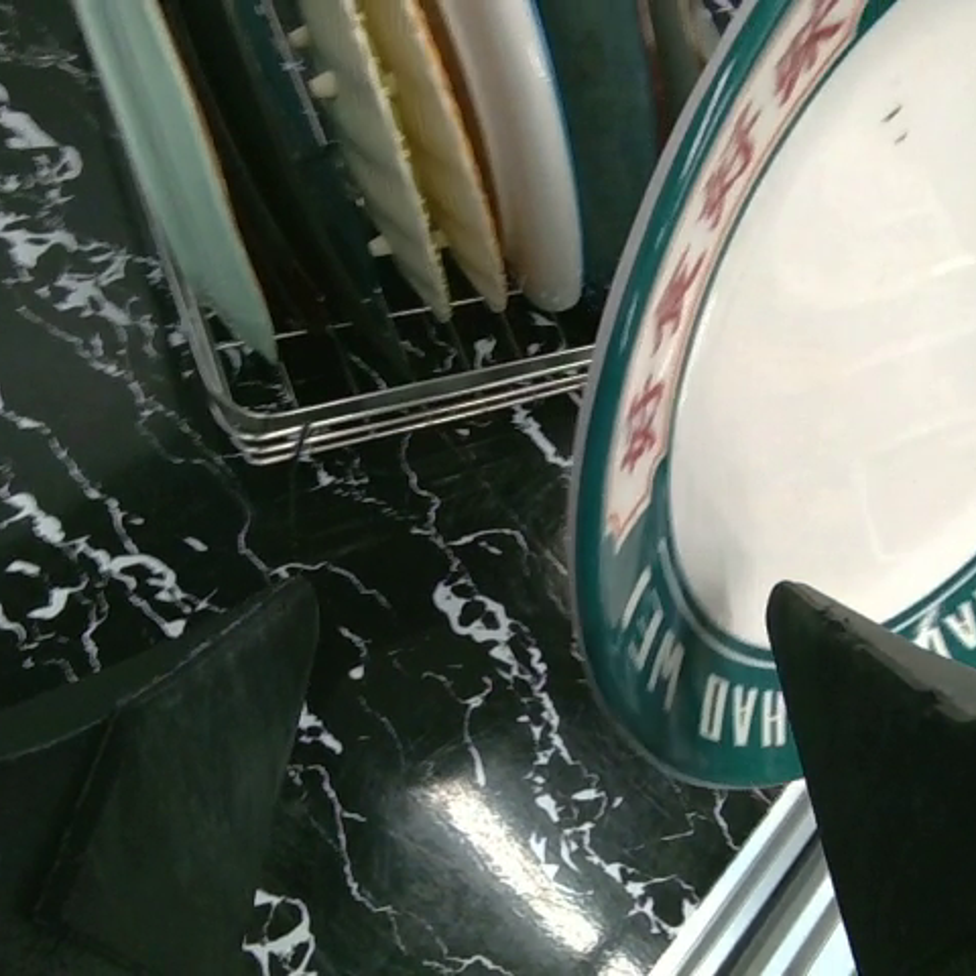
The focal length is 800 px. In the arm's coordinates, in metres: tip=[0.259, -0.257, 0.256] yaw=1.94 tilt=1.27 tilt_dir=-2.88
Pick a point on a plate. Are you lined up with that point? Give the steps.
Plate: pixel (895, 381)
Spot straight below the gripper: (547, 598)
Offset right in the picture ≈ 0.068 m
Offset up in the picture ≈ 0.046 m
Picture right, in the arm's axes = (cos(yaw), sin(yaw)) = (cos(1.94), sin(1.94)) = (-0.361, 0.933)
Picture up, in the arm's axes = (-sin(yaw), cos(yaw)) = (-0.933, -0.361)
Move = offset right × picture right + offset up × picture up = 0.068 × (-0.361, 0.933) + 0.046 × (-0.933, -0.361) = (-0.067, 0.047) m
Goal = tip + move = (0.259, -0.257) + (-0.067, 0.047) = (0.192, -0.210) m
Length of the move = √((-0.067)² + 0.047²) = 0.082 m
Lined up (within 0.02 m)? 0.082 ≥ 0.02, so no
